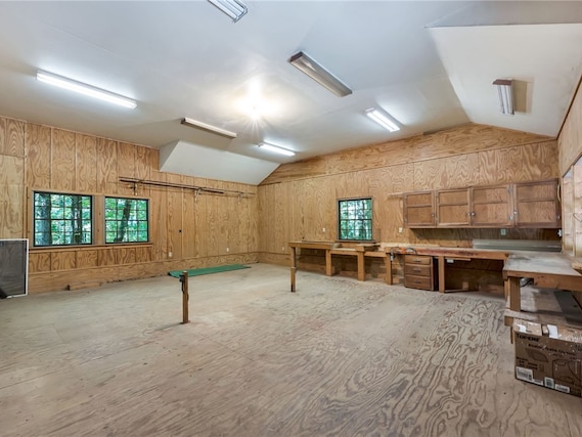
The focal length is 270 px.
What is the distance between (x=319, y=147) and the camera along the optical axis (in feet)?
23.3

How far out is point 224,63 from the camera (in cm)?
331

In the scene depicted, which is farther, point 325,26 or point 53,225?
point 53,225

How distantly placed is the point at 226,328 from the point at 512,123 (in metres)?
5.57

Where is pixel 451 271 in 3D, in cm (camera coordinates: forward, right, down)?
(554, 325, 108)

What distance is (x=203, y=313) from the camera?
3.97 metres

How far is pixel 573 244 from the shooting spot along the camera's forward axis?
3.64 m

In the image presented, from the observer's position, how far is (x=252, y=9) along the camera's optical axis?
247 cm

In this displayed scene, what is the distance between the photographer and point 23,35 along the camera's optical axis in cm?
276

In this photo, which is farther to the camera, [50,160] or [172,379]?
[50,160]

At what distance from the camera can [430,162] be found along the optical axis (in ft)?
19.4

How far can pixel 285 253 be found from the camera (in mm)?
8679

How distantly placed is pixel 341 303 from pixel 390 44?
366 centimetres

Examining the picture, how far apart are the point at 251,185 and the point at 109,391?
7.63m

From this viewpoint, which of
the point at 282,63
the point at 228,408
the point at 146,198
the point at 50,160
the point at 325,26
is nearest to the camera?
the point at 228,408

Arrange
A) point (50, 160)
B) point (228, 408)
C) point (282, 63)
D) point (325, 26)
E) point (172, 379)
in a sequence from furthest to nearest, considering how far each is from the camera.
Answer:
point (50, 160) > point (282, 63) > point (325, 26) > point (172, 379) > point (228, 408)

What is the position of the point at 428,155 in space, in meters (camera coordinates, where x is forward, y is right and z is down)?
(5.93, 2.97, -1.38)

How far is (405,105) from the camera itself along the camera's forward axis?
460cm

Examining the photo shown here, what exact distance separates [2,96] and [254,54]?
4.18m

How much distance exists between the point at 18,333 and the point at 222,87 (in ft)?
13.5

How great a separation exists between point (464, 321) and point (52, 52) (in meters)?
6.04

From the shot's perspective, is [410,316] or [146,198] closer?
[410,316]

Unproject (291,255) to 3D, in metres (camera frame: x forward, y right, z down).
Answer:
(7.95, -0.01, 1.08)
